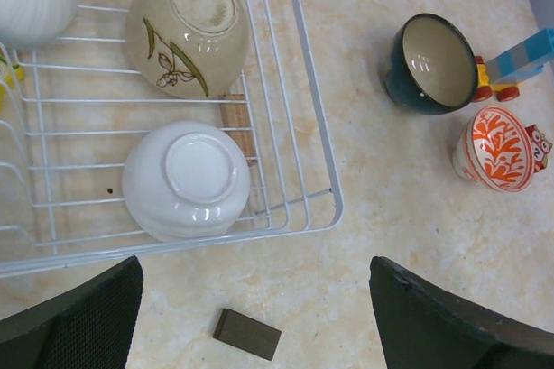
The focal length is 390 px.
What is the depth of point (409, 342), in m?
0.111
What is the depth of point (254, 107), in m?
0.429
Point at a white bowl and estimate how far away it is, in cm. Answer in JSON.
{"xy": [184, 173], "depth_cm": 30.2}
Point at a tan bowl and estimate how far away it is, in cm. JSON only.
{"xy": [187, 35], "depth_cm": 31.8}
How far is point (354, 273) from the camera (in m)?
0.439
